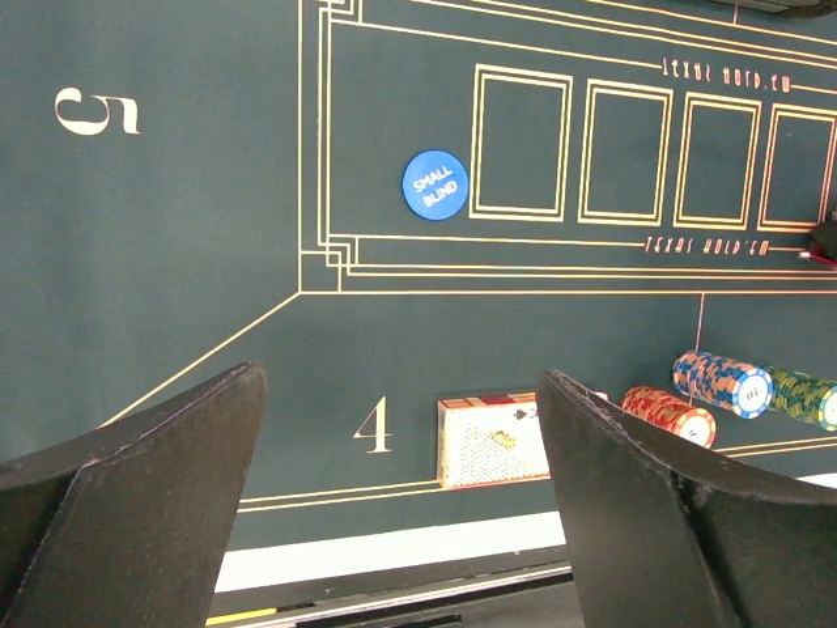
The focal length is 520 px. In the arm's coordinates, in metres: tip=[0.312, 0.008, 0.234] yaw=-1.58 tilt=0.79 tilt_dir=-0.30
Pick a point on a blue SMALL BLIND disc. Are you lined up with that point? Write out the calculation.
Blue SMALL BLIND disc: pixel (434, 183)
Going straight down, the gripper lands at: (324, 302)
Gap right in the image: about 0.078 m
Gap up in the image: about 0.084 m
Image right, in the arm's axes = (cos(yaw), sin(yaw)) = (cos(-1.58), sin(-1.58)) = (-0.009, -1.000)
Image up, in the arm's axes = (-sin(yaw), cos(yaw)) = (1.000, -0.009)
Move = gap right * image right + gap up * image up = 0.078 * (-0.009, -1.000) + 0.084 * (1.000, -0.009) = (0.083, -0.079) m
Target = tip + move = (0.312, 0.008) + (0.083, -0.079) = (0.395, -0.071) m
Length of the move = sqrt(0.083^2 + (-0.079)^2) = 0.115 m
Lined up (within 0.02 m)? 0.115 >= 0.02, so no
